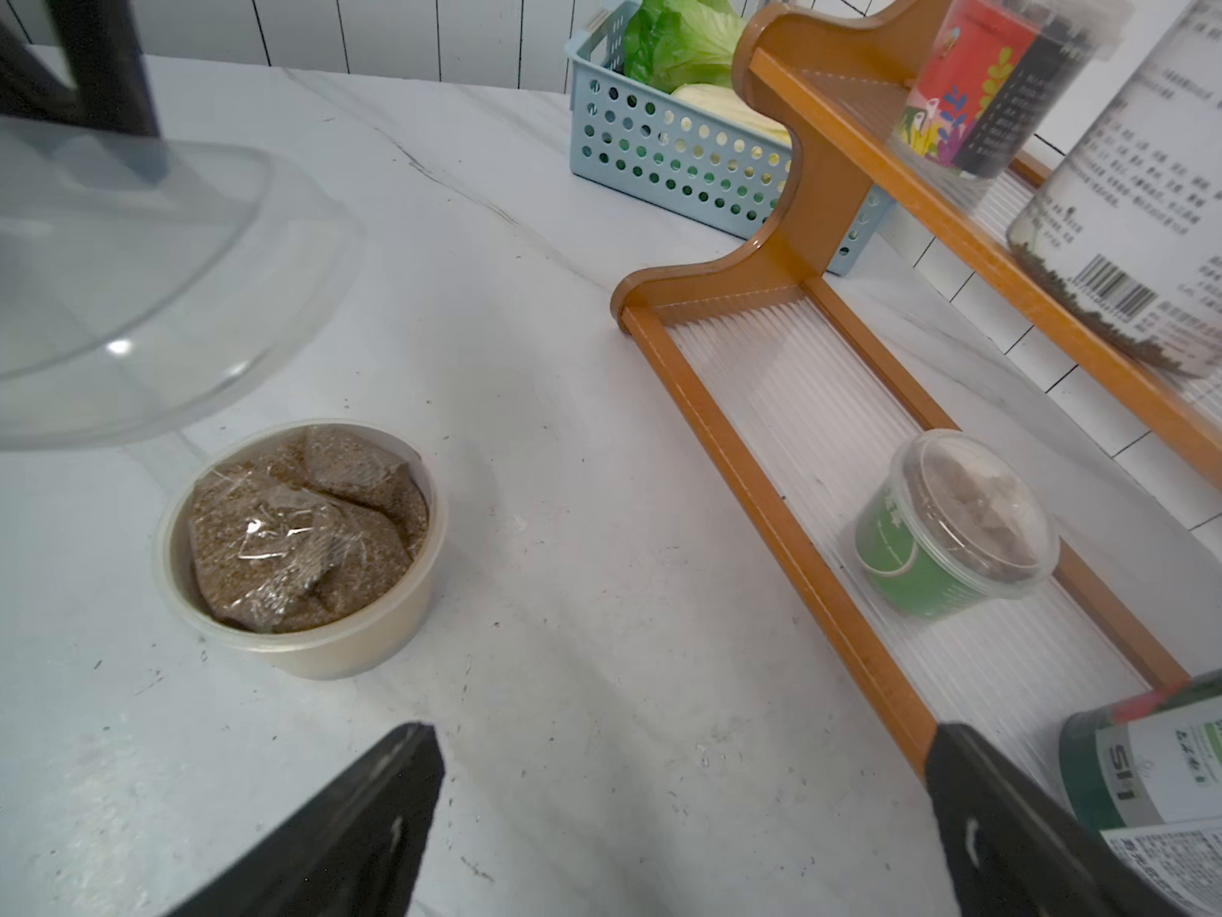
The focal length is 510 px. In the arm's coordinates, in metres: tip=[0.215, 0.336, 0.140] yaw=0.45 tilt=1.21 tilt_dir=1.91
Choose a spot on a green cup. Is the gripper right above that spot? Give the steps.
Green cup: at (952, 525)
Spot straight below the gripper: (588, 845)
Gap right in the image ≈ 0.130 m
Gap up in the image ≈ 0.102 m
Image right, in the arm's axes = (cos(yaw), sin(yaw)) = (cos(0.45), sin(0.45)) = (0.900, 0.435)
Image up, in the arm's axes = (-sin(yaw), cos(yaw)) = (-0.435, 0.900)
Move = gap right × image right + gap up × image up = 0.130 × (0.900, 0.435) + 0.102 × (-0.435, 0.900) = (0.073, 0.148) m
New position = tip + move = (0.215, 0.336) + (0.073, 0.148) = (0.288, 0.484) m
Distance to move = √(0.073² + 0.148²) = 0.165 m
Lined up (within 0.02 m)? 0.165 ≥ 0.02, so no
